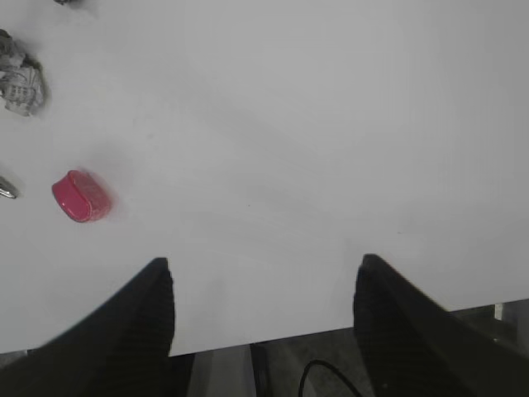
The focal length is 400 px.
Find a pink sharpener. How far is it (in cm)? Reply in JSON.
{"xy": [79, 196], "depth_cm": 28.6}
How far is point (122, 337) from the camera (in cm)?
8.0
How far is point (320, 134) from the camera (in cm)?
32.2
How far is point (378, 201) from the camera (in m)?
0.328
